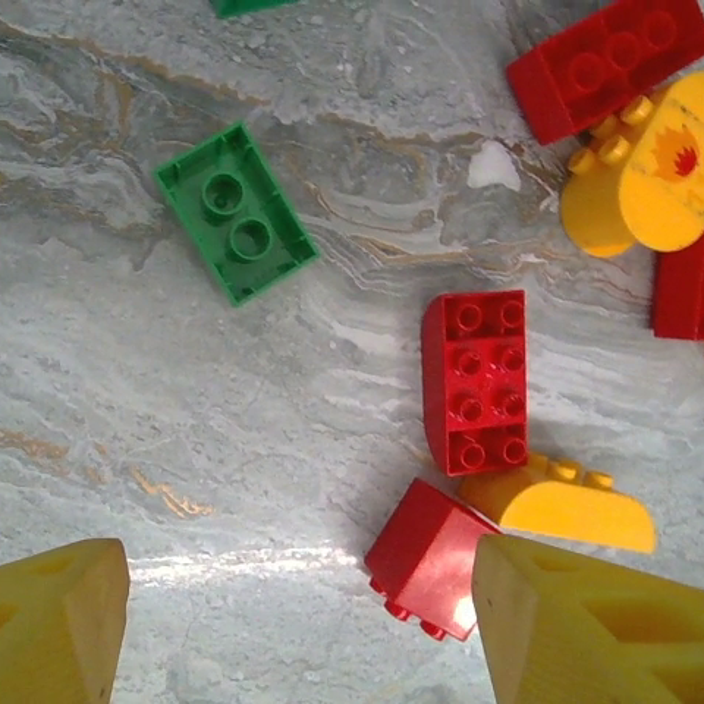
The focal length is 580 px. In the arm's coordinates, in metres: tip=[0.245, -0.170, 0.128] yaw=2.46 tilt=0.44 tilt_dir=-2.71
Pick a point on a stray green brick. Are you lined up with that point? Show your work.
Stray green brick: at (222, 191)
Going straight down, the gripper lands at: (231, 435)
Gap right in the image ≈ -0.004 m
Gap up in the image ≈ 0.083 m
Image right, in the arm's axes = (cos(yaw), sin(yaw)) = (cos(2.46), sin(2.46)) = (-0.777, 0.630)
Image up, in the arm's axes = (-sin(yaw), cos(yaw)) = (-0.630, -0.777)
Move = gap right * image right + gap up * image up = -0.004 * (-0.777, 0.630) + 0.083 * (-0.630, -0.777) = (-0.049, -0.067) m
New position = tip + move = (0.245, -0.170) + (-0.049, -0.067) = (0.196, -0.237) m
Distance to move = sqrt((-0.049)^2 + (-0.067)^2) = 0.083 m
Lined up (within 0.02 m)? 0.083 >= 0.02, so no
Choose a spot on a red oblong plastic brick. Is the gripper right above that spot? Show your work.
Red oblong plastic brick: at (594, 66)
Going straight down, the gripper lands at: (231, 435)
Gap right in the image ≈ 0.123 m
Gap up in the image ≈ 0.128 m
Image right, in the arm's axes = (cos(yaw), sin(yaw)) = (cos(2.46), sin(2.46)) = (-0.777, 0.630)
Image up, in the arm's axes = (-sin(yaw), cos(yaw)) = (-0.630, -0.777)
Move = gap right * image right + gap up * image up = 0.123 * (-0.777, 0.630) + 0.128 * (-0.630, -0.777) = (-0.176, -0.022) m
New position = tip + move = (0.245, -0.170) + (-0.176, -0.022) = (0.069, -0.192) m
Distance to move = sqrt((-0.176)^2 + (-0.022)^2) = 0.177 m
Lined up (within 0.02 m)? 0.177 >= 0.02, so no
